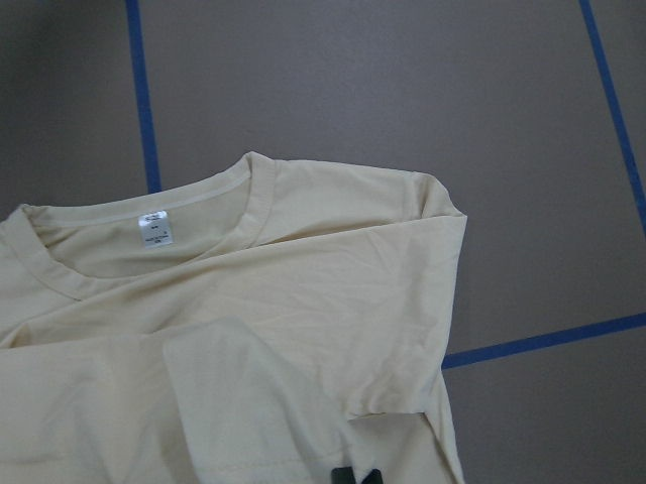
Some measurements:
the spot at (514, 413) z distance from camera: 14.1 in
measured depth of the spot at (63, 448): 10.7 in
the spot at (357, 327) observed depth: 14.1 in
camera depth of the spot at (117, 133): 14.4 in
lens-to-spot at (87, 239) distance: 13.7 in
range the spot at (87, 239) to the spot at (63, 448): 5.8 in
